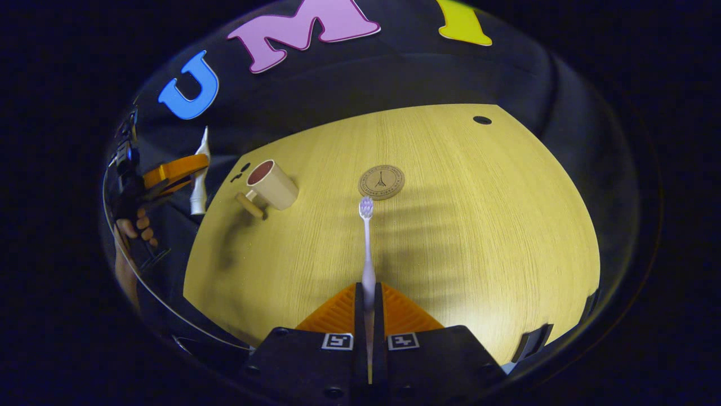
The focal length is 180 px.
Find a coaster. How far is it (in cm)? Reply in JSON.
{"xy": [381, 182], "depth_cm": 35.3}
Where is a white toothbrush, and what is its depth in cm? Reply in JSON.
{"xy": [366, 203], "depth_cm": 17.7}
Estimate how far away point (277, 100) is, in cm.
42.7
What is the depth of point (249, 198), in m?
0.34
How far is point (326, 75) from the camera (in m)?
0.36
